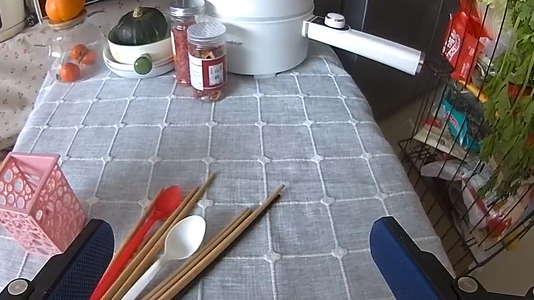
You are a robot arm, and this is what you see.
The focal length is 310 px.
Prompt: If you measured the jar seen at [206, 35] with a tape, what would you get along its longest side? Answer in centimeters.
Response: Around 12.8 cm.

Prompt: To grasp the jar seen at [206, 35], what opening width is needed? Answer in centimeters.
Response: Around 5.5 cm.

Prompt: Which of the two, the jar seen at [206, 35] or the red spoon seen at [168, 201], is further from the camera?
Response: The jar.

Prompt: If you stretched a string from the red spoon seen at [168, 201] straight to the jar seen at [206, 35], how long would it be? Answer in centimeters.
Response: Around 23.5 cm.

